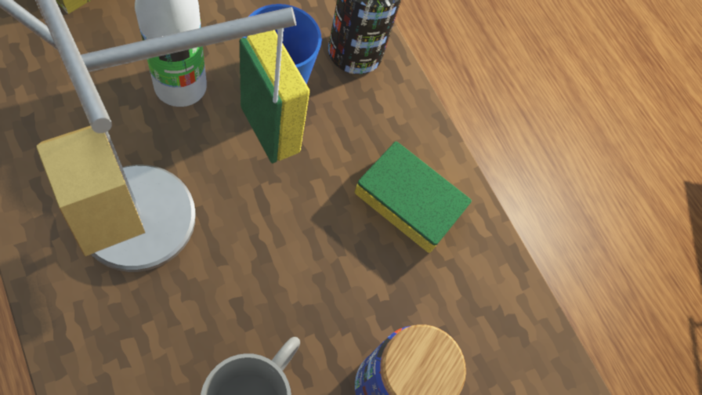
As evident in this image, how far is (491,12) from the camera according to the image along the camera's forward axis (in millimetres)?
1738

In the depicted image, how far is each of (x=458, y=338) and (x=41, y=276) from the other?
1.410ft

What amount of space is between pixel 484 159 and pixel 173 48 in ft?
4.000

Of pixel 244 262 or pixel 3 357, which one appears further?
pixel 3 357

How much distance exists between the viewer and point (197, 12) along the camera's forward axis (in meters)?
0.619

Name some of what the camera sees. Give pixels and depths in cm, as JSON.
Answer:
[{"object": "sponge", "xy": [412, 196], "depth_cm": 69.3}, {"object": "nut", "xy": [90, 190], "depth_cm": 19.6}, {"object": "mug", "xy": [252, 374], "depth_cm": 61.1}]

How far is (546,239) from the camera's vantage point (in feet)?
4.869

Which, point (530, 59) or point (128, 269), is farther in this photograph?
point (530, 59)

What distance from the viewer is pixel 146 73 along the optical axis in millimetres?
739

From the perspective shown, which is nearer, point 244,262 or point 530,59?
point 244,262

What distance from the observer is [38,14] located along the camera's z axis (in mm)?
749

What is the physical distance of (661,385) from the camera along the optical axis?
1.384 m

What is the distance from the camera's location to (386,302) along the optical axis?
672mm

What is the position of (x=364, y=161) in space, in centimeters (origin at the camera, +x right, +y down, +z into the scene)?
(1.6, -4.2, 73.6)

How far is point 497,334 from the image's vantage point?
0.677 m

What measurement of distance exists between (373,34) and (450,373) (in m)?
0.382

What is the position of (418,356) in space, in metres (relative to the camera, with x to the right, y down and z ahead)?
(0.055, 0.130, 0.517)

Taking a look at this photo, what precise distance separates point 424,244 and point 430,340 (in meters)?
0.182
